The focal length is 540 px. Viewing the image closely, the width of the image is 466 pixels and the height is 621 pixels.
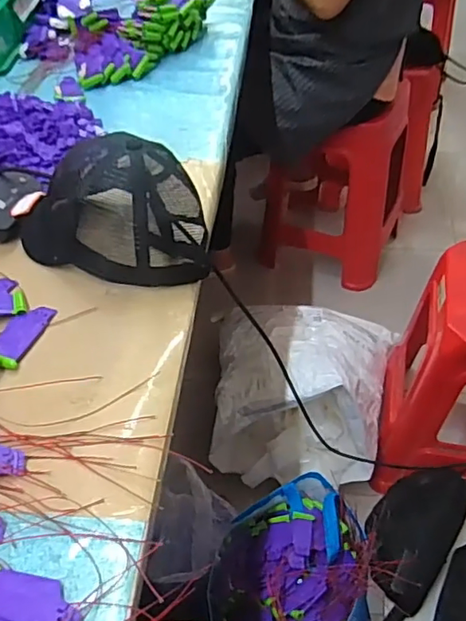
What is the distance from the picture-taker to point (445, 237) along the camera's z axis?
1930 millimetres

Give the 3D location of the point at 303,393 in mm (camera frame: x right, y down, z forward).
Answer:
(144, 177, 1092)

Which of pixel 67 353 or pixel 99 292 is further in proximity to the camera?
pixel 99 292

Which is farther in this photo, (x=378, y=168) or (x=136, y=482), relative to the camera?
(x=378, y=168)

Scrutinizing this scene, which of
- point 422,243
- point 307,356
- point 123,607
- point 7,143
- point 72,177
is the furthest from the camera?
point 422,243

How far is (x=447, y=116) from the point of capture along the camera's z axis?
248.1 cm

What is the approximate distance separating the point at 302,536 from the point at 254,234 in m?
1.24

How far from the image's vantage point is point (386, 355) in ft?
4.44

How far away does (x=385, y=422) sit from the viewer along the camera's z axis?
1.18 meters

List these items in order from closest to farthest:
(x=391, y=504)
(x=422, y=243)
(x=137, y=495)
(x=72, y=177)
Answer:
(x=137, y=495), (x=72, y=177), (x=391, y=504), (x=422, y=243)

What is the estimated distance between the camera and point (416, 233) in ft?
6.35

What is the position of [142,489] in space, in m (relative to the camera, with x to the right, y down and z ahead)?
(-0.077, 0.155, 0.449)

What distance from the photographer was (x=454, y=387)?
3.322 feet

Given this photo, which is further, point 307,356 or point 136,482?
point 307,356

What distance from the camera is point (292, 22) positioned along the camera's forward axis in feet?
4.46

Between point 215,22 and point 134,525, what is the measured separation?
3.297 feet

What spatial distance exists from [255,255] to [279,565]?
4.016ft

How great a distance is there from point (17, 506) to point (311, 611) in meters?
0.48

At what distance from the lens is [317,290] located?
1.73 m

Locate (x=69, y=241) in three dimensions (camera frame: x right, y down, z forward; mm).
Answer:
(-178, -67, 640)

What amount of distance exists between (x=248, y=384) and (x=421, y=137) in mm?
1216

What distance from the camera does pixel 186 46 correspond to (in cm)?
108.5

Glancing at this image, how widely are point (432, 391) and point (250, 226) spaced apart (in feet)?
3.33
